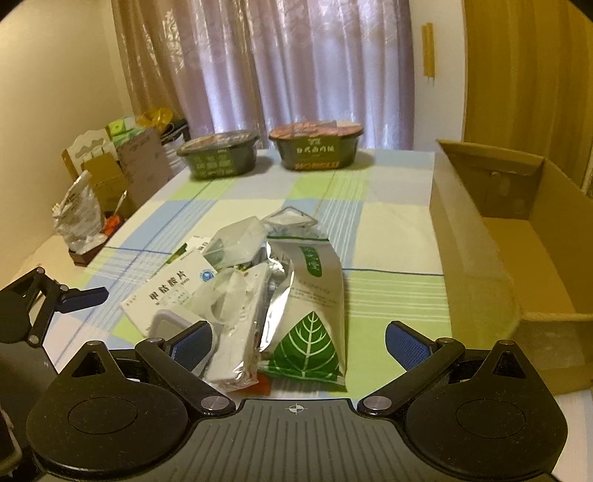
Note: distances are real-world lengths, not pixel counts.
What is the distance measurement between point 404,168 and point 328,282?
16.53 inches

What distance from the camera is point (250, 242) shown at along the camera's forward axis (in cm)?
34.5

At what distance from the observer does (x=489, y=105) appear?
0.498 meters

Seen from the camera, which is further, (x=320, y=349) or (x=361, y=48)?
(x=361, y=48)

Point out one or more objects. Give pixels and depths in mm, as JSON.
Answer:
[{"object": "green leaf", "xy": [311, 297], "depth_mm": 262}, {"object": "open cardboard box", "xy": [519, 260], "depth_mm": 313}, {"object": "checked tablecloth", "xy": [389, 230], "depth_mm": 405}]

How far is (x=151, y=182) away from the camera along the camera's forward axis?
4.061ft

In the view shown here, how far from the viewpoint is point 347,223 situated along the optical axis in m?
0.430

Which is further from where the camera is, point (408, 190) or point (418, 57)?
point (418, 57)

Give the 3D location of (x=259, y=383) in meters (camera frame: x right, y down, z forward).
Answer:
(-0.033, 0.118, 0.238)

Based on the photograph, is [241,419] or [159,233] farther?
[159,233]

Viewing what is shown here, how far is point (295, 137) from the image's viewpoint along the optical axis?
537 millimetres

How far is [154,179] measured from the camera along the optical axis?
126.2cm

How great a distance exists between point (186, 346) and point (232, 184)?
1.779ft

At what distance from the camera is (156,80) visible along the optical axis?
139.9 centimetres

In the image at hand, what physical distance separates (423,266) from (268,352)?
0.230m

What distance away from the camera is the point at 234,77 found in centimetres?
127.8

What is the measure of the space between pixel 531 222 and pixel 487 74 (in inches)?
15.80

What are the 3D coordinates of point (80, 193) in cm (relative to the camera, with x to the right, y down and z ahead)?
(-93.1, -27.4, 91.0)
